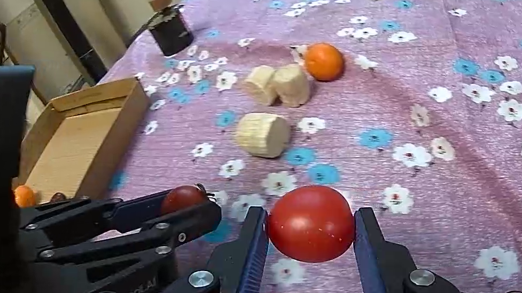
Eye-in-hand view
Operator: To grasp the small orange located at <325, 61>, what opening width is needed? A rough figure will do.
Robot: ~0.03 metres
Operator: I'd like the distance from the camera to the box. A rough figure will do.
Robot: ~0.35 metres
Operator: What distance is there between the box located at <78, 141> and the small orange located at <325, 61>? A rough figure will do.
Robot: ~0.33 metres
